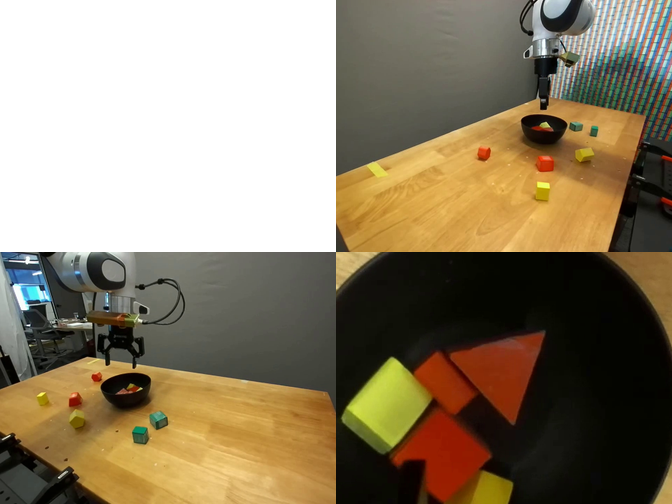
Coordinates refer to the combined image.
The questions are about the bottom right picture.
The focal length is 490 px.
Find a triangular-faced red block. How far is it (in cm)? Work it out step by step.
Position in the image: (502, 372)
Edges: (452, 352), (529, 379)
Size in pixels = √((529 − 452)² + (379 − 352)²) = 82 px
Actual size ≈ 3.9 cm
Depth = focal length × actual size / size in pixels = 490 × 3.9 / 82 = 23.3 cm
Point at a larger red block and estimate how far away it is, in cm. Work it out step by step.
Position in the image: (445, 455)
Edges: (413, 431), (467, 479)
Size in pixels = √((467 − 413)² + (479 − 431)²) = 72 px
Actual size ≈ 3.7 cm
Depth = focal length × actual size / size in pixels = 490 × 3.7 / 72 = 25.2 cm
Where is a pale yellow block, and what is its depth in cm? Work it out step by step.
Position in the image: (388, 404)
Edges: (360, 438), (414, 377)
Size in pixels = √((414 − 360)² + (438 − 377)²) = 81 px
Actual size ≈ 4.0 cm
Depth = focal length × actual size / size in pixels = 490 × 4.0 / 81 = 24.2 cm
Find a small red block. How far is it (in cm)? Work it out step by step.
Position in the image: (445, 381)
Edges: (424, 361), (465, 405)
Size in pixels = √((465 − 424)² + (405 − 361)²) = 60 px
Actual size ≈ 2.8 cm
Depth = focal length × actual size / size in pixels = 490 × 2.8 / 60 = 22.9 cm
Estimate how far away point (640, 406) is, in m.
0.24
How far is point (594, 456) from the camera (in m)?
0.27
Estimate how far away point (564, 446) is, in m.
0.28
